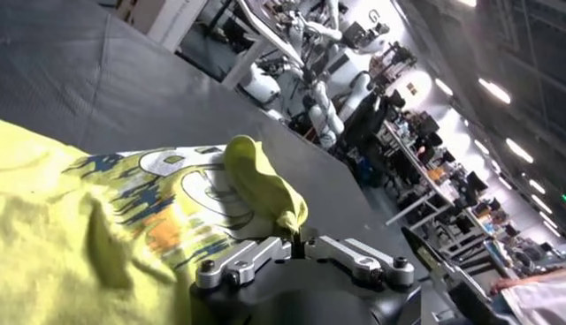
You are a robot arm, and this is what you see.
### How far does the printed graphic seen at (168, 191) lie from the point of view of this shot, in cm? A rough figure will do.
27cm

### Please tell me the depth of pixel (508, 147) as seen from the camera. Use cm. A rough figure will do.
564cm

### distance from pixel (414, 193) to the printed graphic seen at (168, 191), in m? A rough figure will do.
4.41m

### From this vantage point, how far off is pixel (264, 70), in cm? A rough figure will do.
298cm

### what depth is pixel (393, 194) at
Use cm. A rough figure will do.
466cm

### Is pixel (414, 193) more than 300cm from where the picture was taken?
yes

